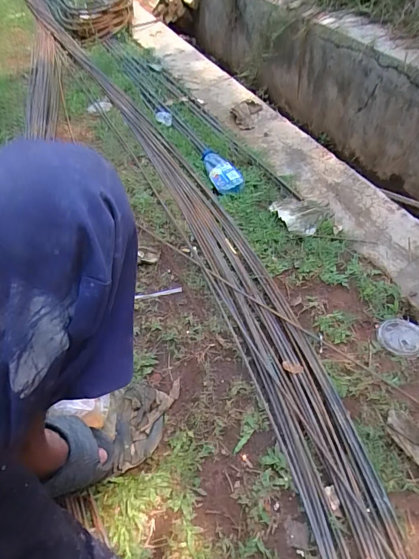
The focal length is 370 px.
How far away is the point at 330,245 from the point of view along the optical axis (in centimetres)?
89.4

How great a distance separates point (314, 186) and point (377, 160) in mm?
876

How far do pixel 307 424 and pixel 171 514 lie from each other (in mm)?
265

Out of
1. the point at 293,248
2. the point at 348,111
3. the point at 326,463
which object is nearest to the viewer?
the point at 326,463

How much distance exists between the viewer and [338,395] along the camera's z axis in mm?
668

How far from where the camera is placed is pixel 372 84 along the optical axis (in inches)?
61.67

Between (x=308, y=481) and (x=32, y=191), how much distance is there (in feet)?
1.894

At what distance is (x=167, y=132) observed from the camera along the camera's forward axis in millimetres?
1357

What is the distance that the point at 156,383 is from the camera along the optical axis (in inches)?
28.73

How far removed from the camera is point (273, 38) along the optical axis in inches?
83.89

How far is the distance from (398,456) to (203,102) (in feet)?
4.544

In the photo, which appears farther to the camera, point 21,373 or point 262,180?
point 262,180

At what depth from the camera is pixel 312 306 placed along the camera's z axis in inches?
31.62

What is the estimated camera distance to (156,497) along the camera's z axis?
60.1 centimetres

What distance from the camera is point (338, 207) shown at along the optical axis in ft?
3.218

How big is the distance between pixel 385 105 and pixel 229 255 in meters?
1.157

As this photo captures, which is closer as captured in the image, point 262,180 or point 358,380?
point 358,380

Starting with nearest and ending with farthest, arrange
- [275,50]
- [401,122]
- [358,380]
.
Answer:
[358,380] → [401,122] → [275,50]

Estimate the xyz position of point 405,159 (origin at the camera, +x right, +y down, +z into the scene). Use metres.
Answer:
(0.834, -0.511, 1.566)

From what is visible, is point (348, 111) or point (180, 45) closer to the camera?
point (348, 111)

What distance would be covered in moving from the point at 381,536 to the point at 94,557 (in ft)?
1.316

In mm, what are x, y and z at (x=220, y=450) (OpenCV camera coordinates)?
(18, 295, 639)

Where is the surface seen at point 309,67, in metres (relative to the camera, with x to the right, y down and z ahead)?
(0.560, -1.185, 2.072)
